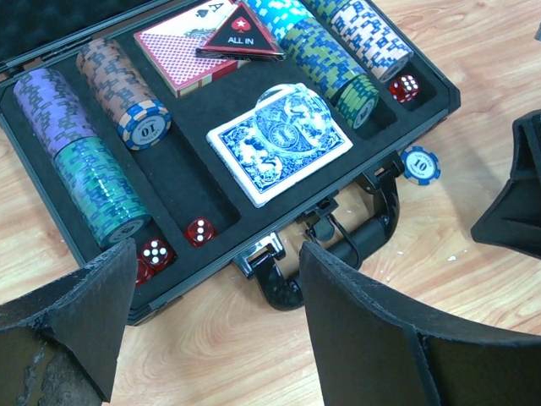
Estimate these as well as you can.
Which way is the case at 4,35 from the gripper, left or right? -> Left.
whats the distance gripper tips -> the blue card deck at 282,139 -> 14.0 cm.
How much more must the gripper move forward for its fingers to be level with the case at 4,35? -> 19.8 cm.
